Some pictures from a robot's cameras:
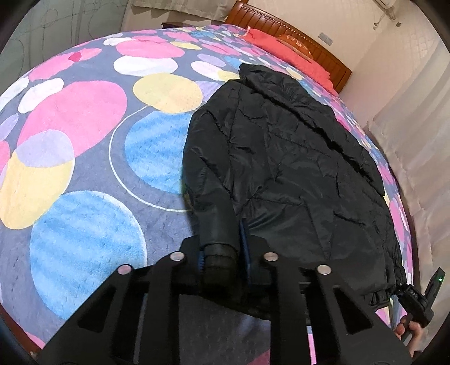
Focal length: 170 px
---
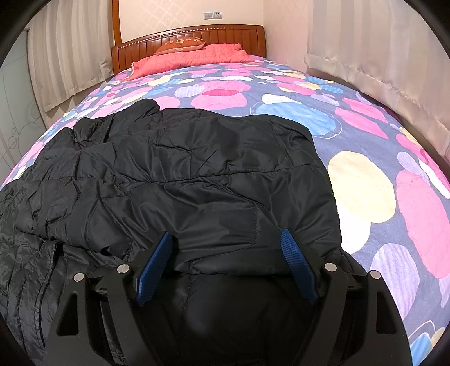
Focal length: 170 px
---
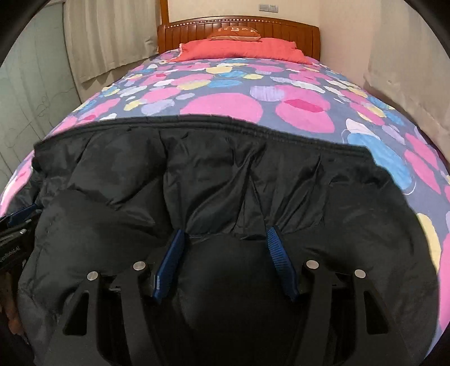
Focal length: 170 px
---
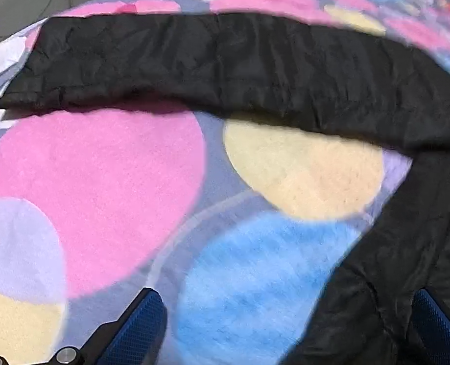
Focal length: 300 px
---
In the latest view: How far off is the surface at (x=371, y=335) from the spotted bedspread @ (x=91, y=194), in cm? 14.6cm
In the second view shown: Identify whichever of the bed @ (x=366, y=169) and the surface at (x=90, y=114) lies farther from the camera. The surface at (x=90, y=114)
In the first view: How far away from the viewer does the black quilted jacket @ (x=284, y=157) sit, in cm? 21.1cm
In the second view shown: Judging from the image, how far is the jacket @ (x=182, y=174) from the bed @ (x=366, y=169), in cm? 21.3cm
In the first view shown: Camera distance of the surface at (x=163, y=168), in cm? 14.0cm
